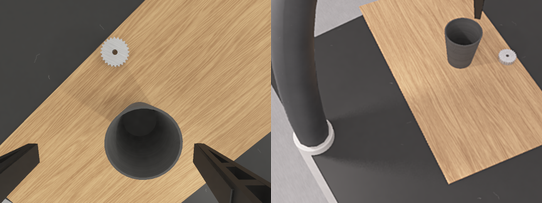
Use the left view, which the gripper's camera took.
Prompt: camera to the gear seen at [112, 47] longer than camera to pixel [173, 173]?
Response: No

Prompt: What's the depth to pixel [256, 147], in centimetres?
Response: Somewhere near 31.6 centimetres.

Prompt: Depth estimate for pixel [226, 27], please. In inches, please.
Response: 10.9 inches, roughly.

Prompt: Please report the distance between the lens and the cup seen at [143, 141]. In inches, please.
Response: Close to 11.1 inches.

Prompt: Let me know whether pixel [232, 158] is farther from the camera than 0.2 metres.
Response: Yes

